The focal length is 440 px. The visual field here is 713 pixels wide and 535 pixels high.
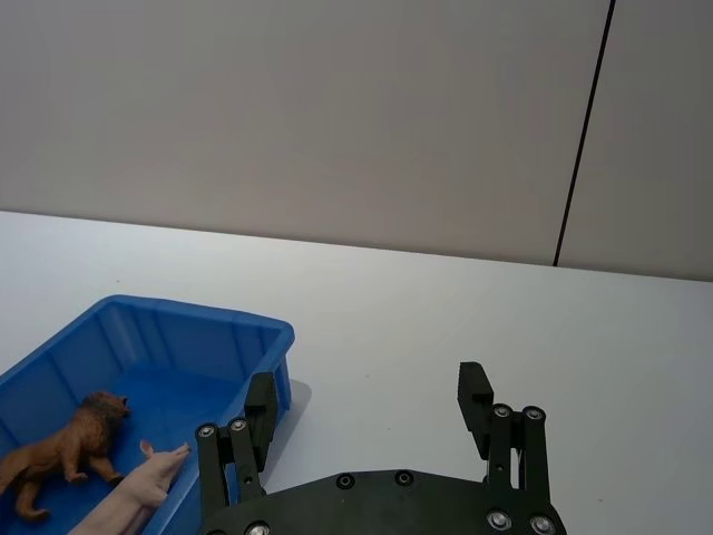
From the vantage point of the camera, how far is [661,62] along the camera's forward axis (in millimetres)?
384

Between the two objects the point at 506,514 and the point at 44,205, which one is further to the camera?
the point at 44,205

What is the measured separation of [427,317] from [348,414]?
0.457 ft

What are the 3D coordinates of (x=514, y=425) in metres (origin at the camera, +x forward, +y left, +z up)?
(0.150, -0.054, -0.054)

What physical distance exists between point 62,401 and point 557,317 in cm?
44.1

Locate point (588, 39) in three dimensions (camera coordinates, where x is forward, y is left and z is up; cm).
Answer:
(39.1, -21.0, 20.5)

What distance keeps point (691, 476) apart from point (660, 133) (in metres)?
0.299

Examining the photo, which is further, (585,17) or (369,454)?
(585,17)

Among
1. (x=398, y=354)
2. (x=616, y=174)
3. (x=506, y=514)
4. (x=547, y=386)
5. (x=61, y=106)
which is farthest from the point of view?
(x=61, y=106)

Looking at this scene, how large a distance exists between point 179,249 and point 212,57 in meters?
0.245

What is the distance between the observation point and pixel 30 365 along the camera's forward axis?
12.12 inches

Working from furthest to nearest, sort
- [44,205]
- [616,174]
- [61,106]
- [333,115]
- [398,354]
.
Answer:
[44,205] → [61,106] → [333,115] → [616,174] → [398,354]

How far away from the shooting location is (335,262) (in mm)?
542

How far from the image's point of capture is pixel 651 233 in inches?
18.12

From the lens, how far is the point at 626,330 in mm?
414

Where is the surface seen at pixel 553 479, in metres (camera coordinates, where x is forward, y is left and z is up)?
(0.298, -0.135, -0.145)

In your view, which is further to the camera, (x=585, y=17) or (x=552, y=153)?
(x=552, y=153)

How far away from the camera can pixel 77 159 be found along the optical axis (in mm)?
635

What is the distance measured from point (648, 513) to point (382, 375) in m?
0.206

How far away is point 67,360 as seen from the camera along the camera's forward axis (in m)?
0.336

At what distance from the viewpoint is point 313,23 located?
1.487 feet

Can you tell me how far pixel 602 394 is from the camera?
35.5cm

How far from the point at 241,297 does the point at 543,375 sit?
1.046 ft
